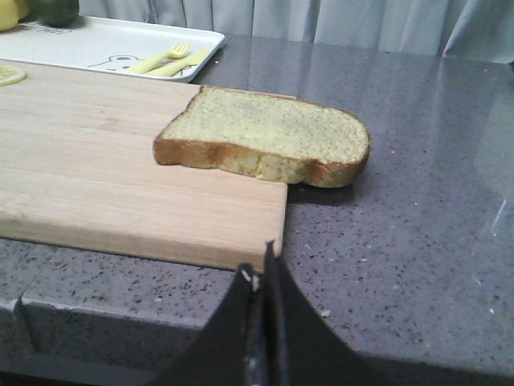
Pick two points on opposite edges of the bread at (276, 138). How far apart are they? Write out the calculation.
Physical span: about 14.2 cm
Endpoints: (170, 122), (369, 152)
Span in pixels = sqrt((369 - 170)^2 + (152 - 122)^2) = 201 px
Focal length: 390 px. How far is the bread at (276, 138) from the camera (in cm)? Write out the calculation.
Distance = focal length * physical span / span in pixels = 390 * 14.2 / 201 = 27.6 cm
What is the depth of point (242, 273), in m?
0.10
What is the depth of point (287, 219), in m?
0.25
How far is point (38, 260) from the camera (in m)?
0.20
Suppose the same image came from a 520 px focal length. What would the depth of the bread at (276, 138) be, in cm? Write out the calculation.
Distance = focal length * physical span / span in pixels = 520 * 14.2 / 201 = 36.7 cm
